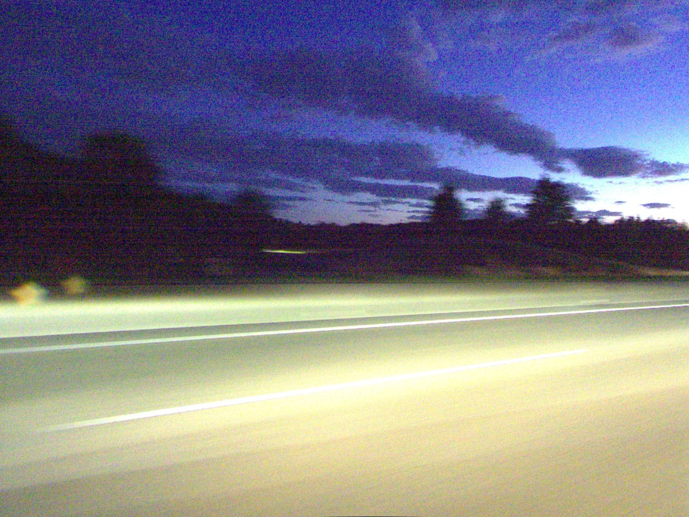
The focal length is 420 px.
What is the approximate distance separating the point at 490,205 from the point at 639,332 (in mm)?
50518

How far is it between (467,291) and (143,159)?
39056 mm

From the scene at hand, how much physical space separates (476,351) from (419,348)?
0.93 meters

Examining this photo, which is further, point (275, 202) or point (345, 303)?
point (275, 202)

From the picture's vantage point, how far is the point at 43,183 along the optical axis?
1244 inches

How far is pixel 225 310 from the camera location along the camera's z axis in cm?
911

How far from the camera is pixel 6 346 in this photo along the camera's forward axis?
22.5ft

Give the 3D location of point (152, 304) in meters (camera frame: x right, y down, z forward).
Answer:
(-3.73, 0.87, 8.58)

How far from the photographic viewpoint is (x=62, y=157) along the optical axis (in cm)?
4168

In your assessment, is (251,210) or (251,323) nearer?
(251,323)

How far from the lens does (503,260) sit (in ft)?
151

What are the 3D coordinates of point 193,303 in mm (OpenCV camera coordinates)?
(-3057, 888, 8901)

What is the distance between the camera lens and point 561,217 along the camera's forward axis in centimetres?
7636

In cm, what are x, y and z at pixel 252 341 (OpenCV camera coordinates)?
(-157, 136, 740)

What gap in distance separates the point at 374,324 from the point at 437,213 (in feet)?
146

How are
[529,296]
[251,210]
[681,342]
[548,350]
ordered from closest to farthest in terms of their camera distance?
[548,350]
[681,342]
[529,296]
[251,210]

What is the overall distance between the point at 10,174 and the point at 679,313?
41225 millimetres

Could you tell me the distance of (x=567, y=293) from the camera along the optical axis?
14430 millimetres

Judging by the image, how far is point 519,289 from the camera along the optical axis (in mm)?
13358

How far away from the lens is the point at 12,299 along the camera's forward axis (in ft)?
25.0

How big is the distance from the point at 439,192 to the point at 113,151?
1432 inches

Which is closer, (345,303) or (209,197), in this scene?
(345,303)

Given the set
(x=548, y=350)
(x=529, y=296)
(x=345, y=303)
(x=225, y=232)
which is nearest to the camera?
(x=548, y=350)
